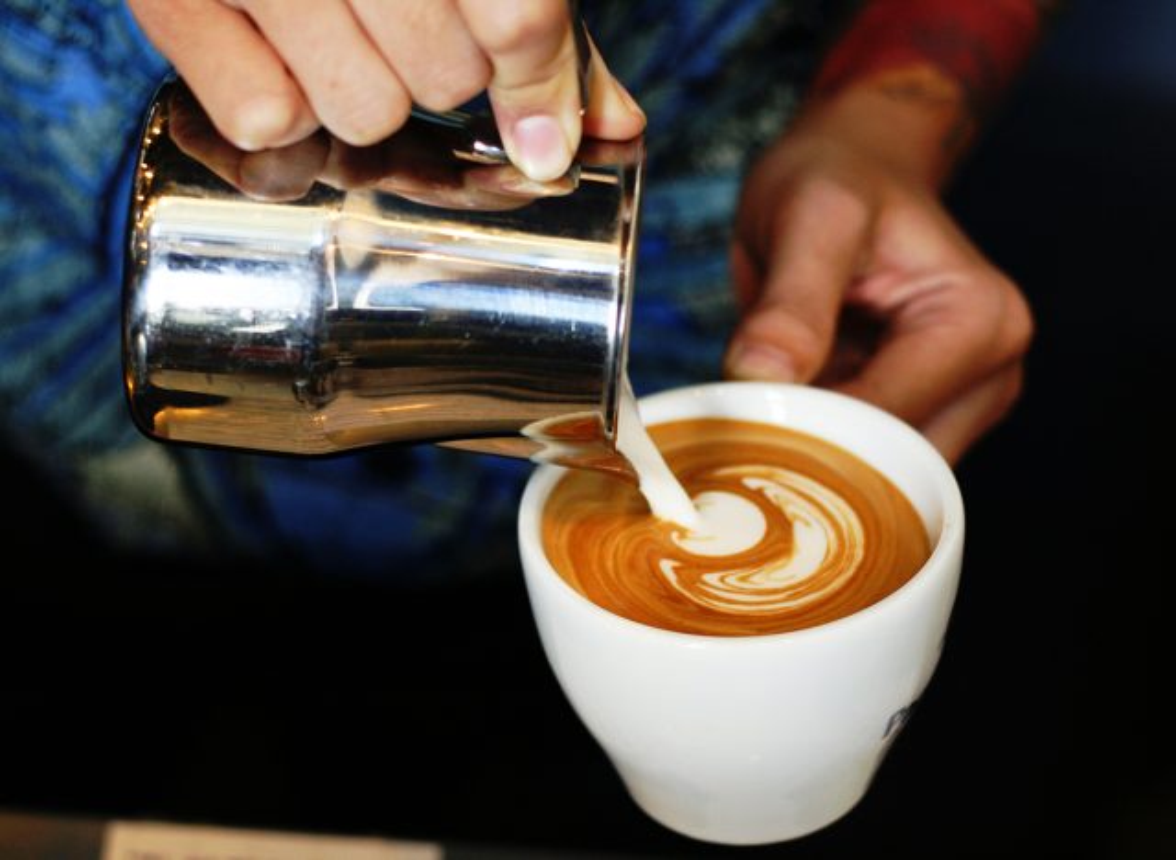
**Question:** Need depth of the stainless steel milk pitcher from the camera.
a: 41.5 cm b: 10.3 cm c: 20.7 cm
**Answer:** a

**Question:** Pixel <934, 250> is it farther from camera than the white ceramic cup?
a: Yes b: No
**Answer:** a

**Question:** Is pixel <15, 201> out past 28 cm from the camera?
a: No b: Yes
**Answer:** b

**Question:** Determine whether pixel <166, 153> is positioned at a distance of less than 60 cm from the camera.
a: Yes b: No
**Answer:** a

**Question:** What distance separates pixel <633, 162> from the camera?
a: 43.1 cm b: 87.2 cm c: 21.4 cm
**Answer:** a

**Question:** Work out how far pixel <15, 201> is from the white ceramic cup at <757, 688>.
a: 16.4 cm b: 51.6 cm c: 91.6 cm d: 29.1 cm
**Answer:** d

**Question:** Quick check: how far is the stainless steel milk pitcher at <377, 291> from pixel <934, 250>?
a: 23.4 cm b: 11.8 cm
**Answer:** a

